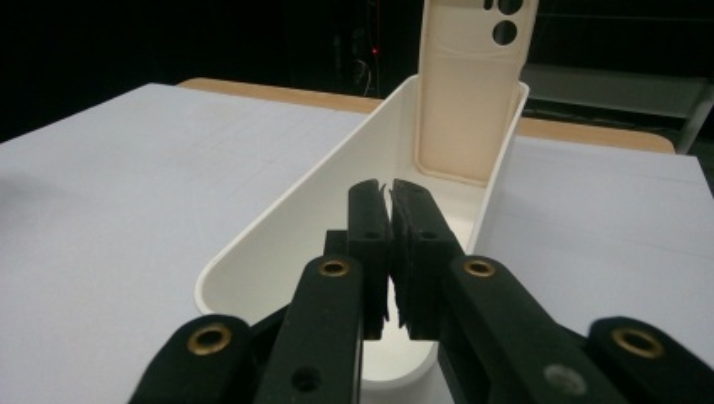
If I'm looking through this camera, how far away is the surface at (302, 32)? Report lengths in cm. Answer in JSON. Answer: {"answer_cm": 154.7}
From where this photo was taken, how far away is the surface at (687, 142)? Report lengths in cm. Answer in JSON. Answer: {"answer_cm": 139.2}
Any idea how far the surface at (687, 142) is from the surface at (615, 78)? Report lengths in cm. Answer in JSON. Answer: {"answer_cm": 36.4}
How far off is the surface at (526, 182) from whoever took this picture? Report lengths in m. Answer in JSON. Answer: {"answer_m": 0.354}
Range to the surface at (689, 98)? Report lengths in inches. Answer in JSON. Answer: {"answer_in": 55.1}
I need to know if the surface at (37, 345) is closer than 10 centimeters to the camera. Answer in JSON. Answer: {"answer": false}
